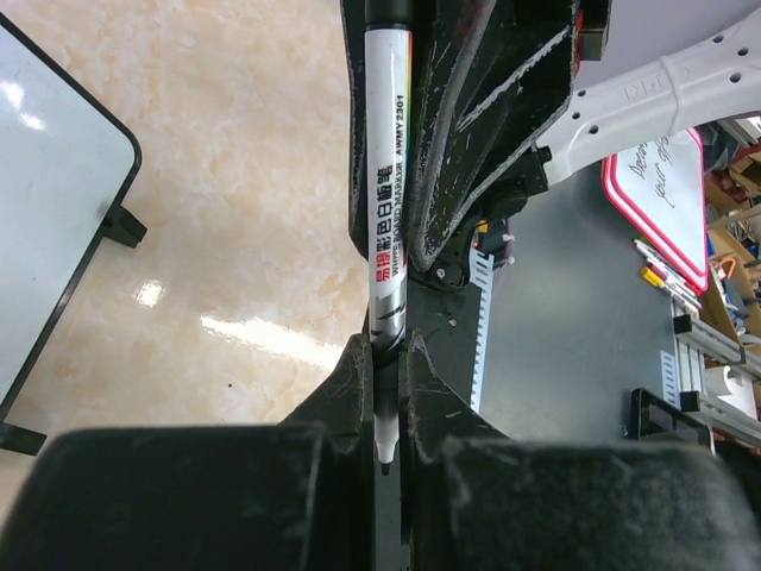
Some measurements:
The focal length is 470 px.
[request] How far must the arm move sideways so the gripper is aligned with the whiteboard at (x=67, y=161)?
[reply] Left by 20.8cm
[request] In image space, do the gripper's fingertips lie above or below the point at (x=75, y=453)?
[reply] Above
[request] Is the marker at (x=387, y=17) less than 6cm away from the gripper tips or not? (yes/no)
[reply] No
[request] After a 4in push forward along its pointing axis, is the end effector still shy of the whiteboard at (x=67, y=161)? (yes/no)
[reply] Yes
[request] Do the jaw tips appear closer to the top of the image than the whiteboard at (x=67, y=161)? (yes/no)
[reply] No
